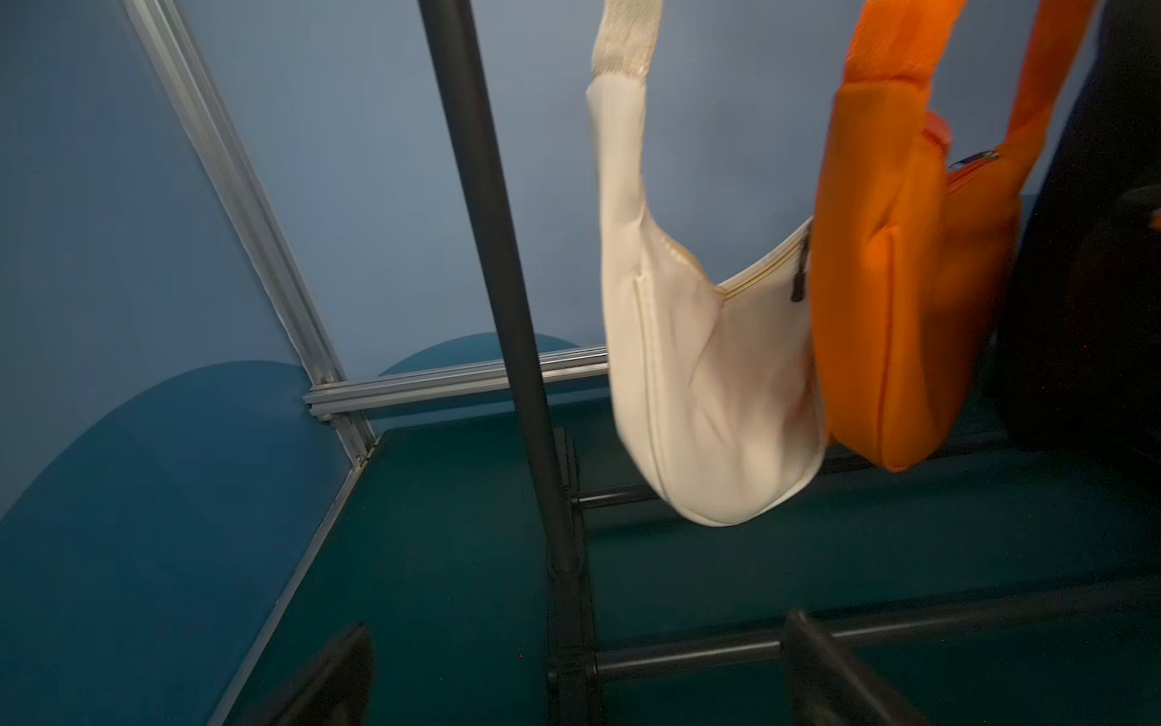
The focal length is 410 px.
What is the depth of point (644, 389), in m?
0.170
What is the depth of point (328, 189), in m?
0.466
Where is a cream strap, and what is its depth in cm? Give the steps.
Location: (626, 36)
Endpoints: (598, 33), (655, 43)
Size in pixels = √((655 − 598)² + (43 − 33)²) = 58 px
Actual size ≈ 1.9 cm
Distance from the camera = focal length × actual size / size in pixels = 410 × 1.9 / 58 = 13.4 cm
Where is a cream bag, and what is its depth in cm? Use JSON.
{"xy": [719, 414], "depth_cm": 22.2}
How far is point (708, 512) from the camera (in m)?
0.209
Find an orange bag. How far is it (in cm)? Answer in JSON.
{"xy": [913, 238], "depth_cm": 14.7}
